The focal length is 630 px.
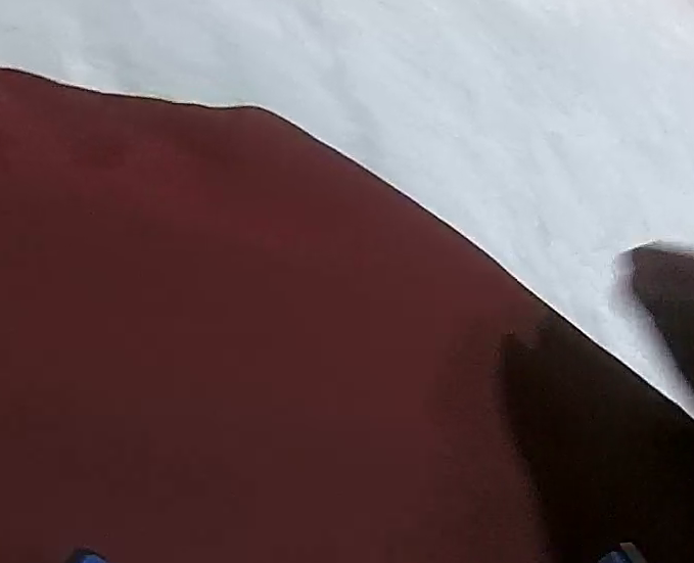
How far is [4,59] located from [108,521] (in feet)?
0.63

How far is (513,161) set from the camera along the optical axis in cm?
33.1

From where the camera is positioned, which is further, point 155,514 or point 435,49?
point 435,49

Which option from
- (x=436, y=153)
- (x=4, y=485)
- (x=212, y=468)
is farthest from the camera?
(x=436, y=153)

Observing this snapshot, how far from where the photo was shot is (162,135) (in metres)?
0.20

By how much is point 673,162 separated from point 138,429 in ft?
1.48

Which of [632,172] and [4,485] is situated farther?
[632,172]

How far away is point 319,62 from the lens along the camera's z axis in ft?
1.00

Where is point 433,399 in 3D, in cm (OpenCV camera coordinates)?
(2.5, 3.3, 17.5)

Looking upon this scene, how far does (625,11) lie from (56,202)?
27.58 inches

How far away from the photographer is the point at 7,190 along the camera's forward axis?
154 mm

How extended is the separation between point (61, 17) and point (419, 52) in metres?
0.20

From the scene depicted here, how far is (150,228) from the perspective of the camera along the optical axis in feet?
0.56

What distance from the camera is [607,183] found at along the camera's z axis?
370 millimetres

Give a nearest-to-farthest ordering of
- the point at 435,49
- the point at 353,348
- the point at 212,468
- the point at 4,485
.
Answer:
1. the point at 4,485
2. the point at 212,468
3. the point at 353,348
4. the point at 435,49

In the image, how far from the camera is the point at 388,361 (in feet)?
0.58

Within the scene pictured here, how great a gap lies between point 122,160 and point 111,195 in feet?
0.05

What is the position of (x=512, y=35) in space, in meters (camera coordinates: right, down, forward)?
(0.122, -0.189, 0.440)

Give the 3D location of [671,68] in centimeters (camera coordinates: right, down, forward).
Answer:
(34.9, -24.5, 60.0)

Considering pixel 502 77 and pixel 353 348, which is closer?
pixel 353 348

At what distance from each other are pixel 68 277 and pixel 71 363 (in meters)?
0.03

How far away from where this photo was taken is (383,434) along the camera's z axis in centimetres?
16.2

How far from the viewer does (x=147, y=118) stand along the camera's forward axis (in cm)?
19.8
